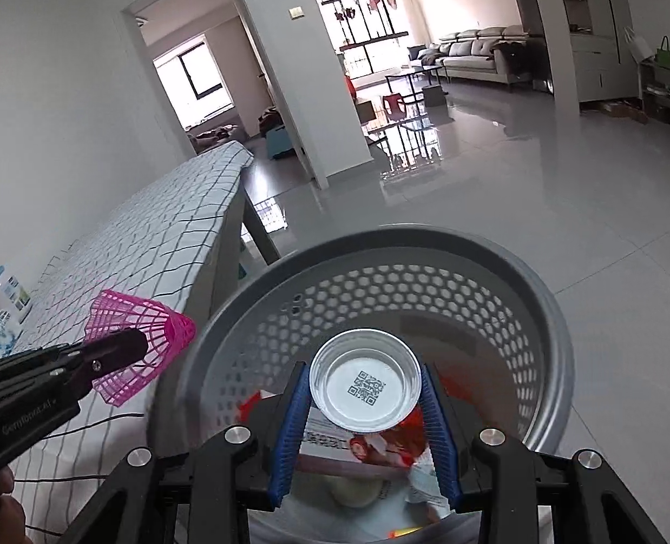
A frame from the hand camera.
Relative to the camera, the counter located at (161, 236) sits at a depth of 44 centimeters.
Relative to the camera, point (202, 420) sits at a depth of 21 centimeters.
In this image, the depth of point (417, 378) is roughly 12 centimeters.
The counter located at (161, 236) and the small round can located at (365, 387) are 43 centimeters apart.
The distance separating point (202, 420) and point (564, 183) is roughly 199 centimeters.
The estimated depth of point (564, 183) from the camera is 150 centimeters.
